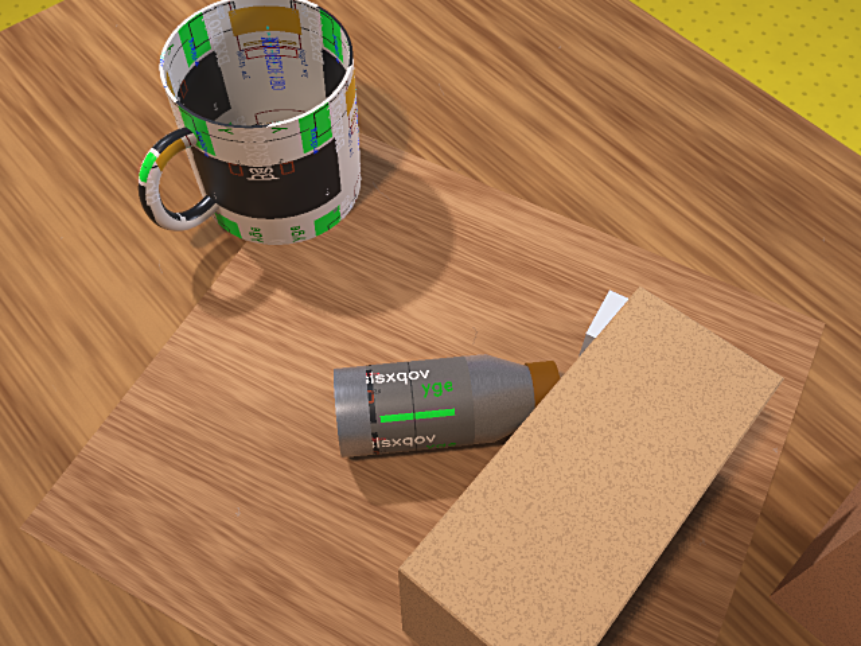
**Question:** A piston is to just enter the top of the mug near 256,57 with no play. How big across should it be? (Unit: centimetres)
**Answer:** 9.2cm

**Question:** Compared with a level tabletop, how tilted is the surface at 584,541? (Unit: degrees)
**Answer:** 0 deg

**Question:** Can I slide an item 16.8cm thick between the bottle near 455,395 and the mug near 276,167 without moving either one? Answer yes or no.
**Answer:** no

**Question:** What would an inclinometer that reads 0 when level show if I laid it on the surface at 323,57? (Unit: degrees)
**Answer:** 89 deg

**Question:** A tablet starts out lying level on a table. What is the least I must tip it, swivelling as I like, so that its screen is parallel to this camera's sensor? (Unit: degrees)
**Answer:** 31 deg

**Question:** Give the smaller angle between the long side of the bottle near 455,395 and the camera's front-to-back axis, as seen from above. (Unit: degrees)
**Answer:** 82 deg

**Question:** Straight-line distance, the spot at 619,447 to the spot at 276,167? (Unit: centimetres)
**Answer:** 22.1cm

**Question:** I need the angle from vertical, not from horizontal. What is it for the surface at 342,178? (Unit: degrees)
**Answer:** 1 deg

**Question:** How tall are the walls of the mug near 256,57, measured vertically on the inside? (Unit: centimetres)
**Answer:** 9.0cm

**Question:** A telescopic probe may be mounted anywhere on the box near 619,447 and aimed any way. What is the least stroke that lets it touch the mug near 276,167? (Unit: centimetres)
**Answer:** 17.2cm

